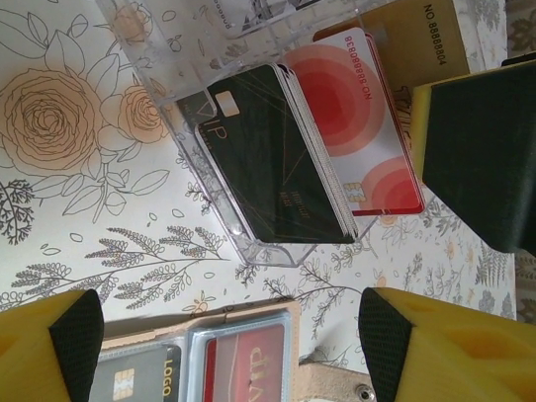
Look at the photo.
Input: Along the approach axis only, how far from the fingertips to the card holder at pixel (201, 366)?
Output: 49 mm
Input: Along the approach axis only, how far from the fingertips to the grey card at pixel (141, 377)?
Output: 34 mm
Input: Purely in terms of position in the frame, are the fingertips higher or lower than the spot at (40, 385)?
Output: higher
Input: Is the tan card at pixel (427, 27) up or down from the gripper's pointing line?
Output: up
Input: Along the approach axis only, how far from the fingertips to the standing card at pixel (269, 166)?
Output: 85 mm
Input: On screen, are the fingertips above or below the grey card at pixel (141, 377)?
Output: above
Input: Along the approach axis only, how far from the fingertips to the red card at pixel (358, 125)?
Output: 87 mm
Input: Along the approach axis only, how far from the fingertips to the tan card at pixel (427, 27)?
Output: 86 mm
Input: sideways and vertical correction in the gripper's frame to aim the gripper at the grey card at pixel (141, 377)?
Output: 35 mm left and 75 mm down
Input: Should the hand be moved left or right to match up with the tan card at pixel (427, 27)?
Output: right
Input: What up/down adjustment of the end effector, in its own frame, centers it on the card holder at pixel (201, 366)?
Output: 89 mm down
